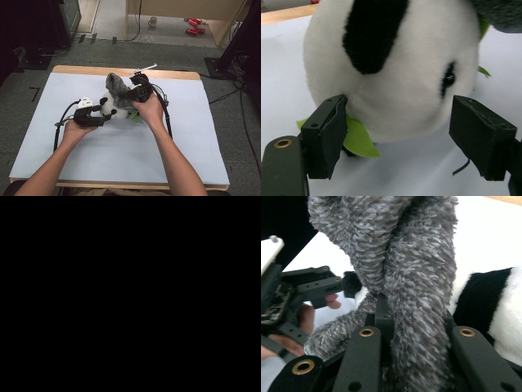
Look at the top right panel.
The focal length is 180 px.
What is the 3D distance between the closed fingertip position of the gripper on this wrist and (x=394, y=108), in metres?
0.004

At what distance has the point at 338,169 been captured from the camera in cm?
14.4

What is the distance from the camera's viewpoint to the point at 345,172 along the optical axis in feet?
0.47

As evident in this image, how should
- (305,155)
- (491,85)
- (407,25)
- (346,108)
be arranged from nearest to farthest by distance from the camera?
(305,155)
(407,25)
(346,108)
(491,85)

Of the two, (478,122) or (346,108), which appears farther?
(346,108)

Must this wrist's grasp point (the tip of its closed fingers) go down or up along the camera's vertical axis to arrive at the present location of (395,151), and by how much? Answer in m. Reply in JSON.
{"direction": "down", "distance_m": 0.042}

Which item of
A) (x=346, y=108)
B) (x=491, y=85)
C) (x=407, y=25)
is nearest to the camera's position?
(x=407, y=25)

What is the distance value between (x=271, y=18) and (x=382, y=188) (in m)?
0.34

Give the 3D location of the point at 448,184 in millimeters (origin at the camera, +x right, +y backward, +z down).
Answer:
(49, -155, 75)

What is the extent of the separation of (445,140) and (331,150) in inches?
5.42

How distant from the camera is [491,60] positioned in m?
0.31

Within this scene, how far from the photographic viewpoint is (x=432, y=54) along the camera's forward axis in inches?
4.25

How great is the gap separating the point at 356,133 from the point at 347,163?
0.04 metres

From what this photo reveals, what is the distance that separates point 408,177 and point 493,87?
189 millimetres

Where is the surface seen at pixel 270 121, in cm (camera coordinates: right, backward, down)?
(-11.2, -15.8, 2.2)

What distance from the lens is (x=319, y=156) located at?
0.222 feet

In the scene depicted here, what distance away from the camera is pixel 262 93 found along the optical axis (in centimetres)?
17.5

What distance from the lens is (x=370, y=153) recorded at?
122mm

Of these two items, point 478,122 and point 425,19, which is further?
point 425,19

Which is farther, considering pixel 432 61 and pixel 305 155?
pixel 432 61

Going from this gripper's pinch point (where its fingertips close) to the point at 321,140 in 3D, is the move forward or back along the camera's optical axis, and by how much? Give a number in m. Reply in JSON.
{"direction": "back", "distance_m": 0.047}

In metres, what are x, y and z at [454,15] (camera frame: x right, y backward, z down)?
(0.037, -0.106, -0.049)

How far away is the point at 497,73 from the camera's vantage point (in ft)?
0.94

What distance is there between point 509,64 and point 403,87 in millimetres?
286

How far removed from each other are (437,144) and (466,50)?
9.8 centimetres

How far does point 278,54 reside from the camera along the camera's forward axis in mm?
217

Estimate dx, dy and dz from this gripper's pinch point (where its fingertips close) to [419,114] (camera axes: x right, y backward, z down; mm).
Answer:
(14, -6, 4)
